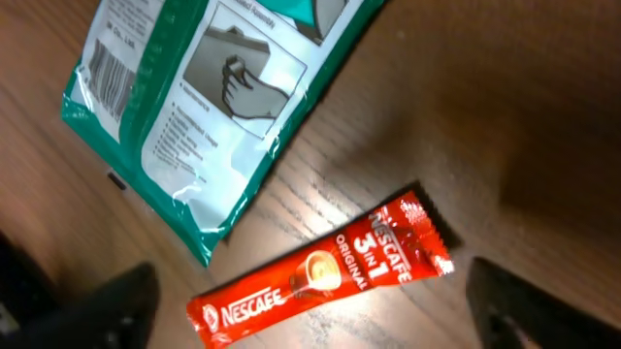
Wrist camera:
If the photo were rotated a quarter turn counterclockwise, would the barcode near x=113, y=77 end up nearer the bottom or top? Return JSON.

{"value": "bottom"}

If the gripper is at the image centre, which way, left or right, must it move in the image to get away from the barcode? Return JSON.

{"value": "right"}

